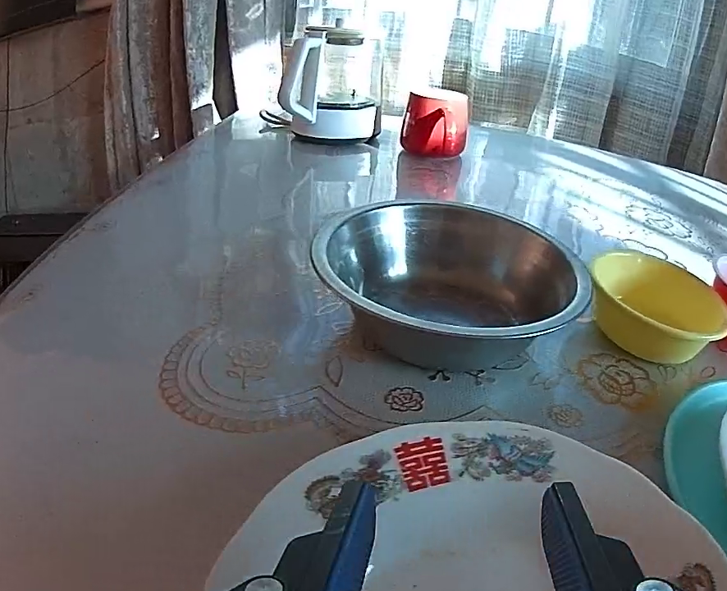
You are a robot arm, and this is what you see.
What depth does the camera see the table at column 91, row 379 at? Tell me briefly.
The camera sees the table at column 91, row 379 at a depth of 28.1 cm.
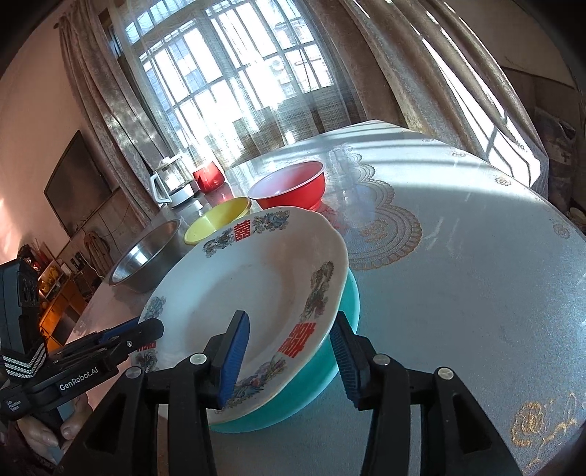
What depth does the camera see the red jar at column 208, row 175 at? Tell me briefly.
The camera sees the red jar at column 208, row 175 at a depth of 64.0 cm.
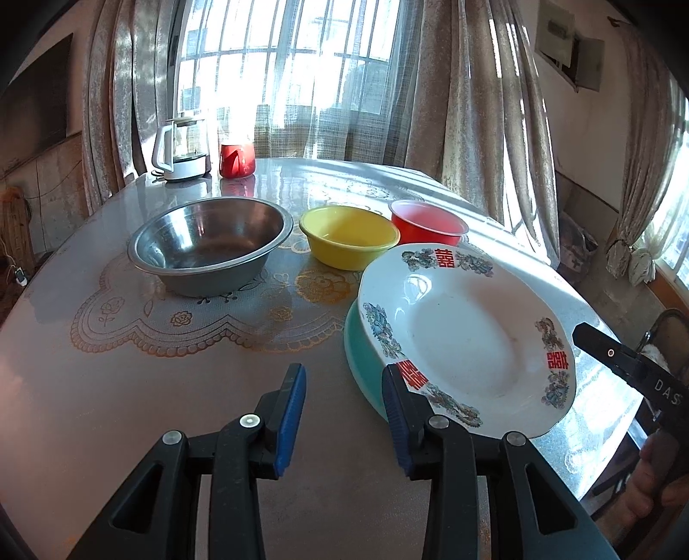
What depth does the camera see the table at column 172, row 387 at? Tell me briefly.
The camera sees the table at column 172, row 387 at a depth of 15.7 cm.
